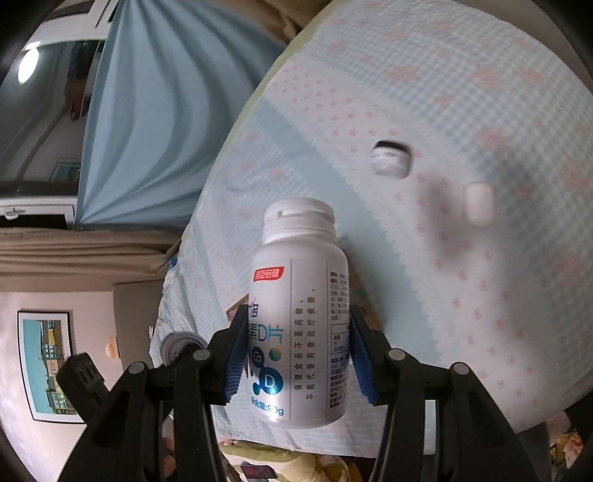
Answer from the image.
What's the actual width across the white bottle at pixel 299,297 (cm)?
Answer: Looks like 4.4cm.
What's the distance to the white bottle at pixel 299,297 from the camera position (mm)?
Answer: 91mm.
